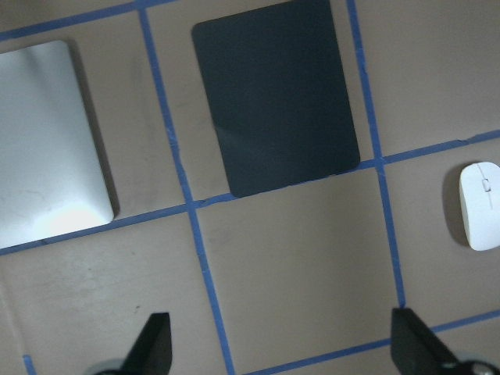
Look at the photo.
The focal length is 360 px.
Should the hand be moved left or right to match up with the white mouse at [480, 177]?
right
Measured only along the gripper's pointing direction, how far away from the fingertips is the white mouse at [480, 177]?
29.7 cm
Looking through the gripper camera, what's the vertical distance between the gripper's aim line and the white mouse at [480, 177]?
up by 4.3 cm
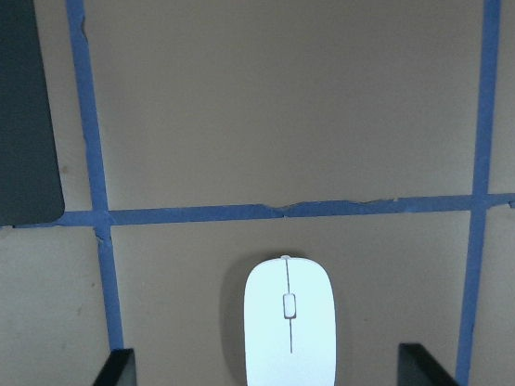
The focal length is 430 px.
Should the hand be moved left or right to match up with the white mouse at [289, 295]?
right
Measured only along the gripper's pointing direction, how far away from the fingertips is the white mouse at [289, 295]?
11.0 cm
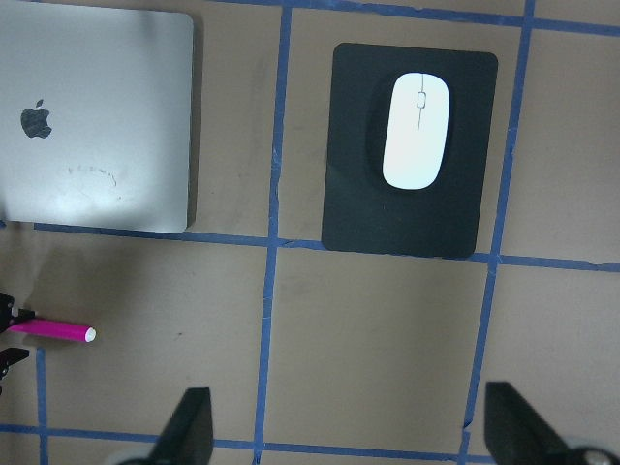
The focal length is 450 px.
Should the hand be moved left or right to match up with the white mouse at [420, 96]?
right
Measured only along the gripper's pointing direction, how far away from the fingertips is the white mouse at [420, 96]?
28.9 cm
